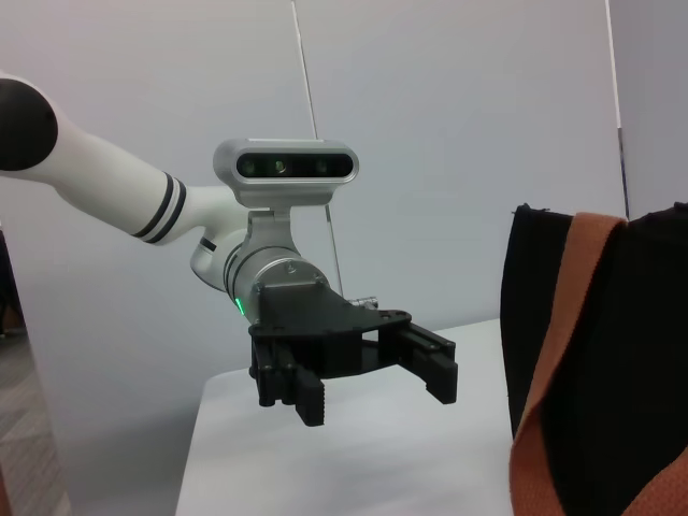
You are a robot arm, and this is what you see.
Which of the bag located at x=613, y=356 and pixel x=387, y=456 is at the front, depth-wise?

The nearer one is the bag located at x=613, y=356.

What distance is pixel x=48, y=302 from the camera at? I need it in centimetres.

It's about 80 cm away.

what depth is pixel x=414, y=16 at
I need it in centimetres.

About 84 cm.

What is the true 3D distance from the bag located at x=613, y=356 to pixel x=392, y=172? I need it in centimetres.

Around 59 cm, point to point.

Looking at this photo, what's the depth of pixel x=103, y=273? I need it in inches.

The depth is 32 in.

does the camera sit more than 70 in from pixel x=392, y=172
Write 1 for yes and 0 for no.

0

